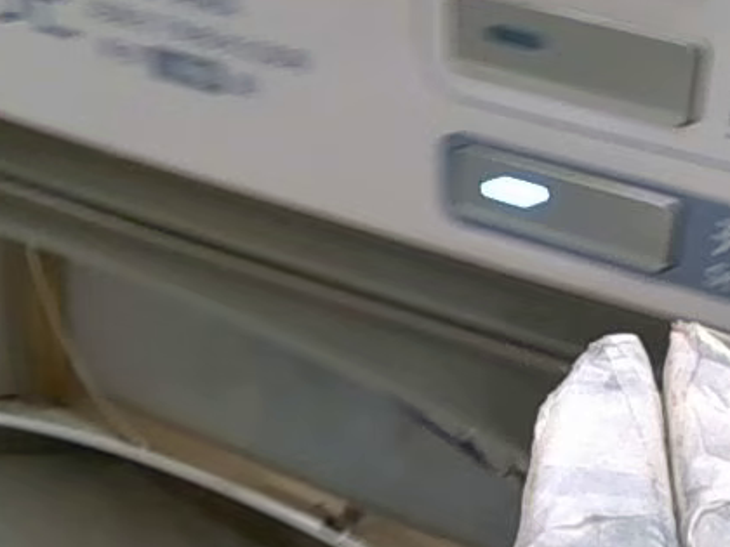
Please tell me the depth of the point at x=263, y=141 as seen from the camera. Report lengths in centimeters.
Around 16.2 cm

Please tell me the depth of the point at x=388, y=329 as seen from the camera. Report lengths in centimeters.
Around 17.4 cm

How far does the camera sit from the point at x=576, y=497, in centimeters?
Around 9.6 cm

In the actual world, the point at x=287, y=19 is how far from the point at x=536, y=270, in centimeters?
Around 4.5 cm

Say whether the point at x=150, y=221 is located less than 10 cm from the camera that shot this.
No

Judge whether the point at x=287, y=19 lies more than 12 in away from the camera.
No

